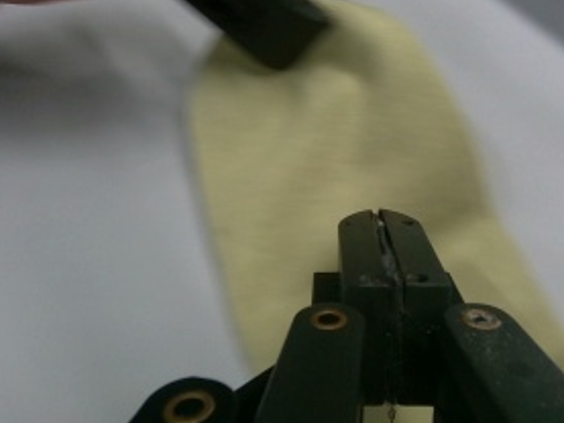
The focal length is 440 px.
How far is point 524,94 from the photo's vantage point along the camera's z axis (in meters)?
0.155

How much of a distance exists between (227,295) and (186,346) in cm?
1.8

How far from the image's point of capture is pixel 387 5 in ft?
0.631

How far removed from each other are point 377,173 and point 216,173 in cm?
4.6

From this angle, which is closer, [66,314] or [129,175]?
[66,314]

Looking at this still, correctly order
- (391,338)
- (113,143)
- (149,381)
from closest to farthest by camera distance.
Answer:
(391,338), (149,381), (113,143)

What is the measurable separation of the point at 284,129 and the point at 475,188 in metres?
0.056

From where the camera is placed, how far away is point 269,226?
0.116 metres

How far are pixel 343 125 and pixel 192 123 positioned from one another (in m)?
0.050

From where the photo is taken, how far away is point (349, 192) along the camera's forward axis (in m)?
0.113

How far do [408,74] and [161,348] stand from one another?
0.330 ft

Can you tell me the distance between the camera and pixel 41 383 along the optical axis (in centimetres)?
13.1

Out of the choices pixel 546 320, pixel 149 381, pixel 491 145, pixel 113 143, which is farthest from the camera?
pixel 113 143

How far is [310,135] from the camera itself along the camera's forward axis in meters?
0.123

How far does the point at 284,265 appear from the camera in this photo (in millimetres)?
112

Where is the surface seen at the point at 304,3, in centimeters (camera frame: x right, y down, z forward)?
(0.6, -5.0, 10.7)

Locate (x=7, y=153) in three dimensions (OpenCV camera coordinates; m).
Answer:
(-0.100, -0.021, 0.177)

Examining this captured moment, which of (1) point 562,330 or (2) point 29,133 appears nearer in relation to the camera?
(1) point 562,330

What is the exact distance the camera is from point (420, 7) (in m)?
0.188

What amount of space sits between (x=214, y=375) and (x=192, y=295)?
0.091 feet

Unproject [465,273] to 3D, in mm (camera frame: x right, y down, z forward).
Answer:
(45, 15, 103)

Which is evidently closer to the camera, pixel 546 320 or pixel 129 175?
pixel 546 320

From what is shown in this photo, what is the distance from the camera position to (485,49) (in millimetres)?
169
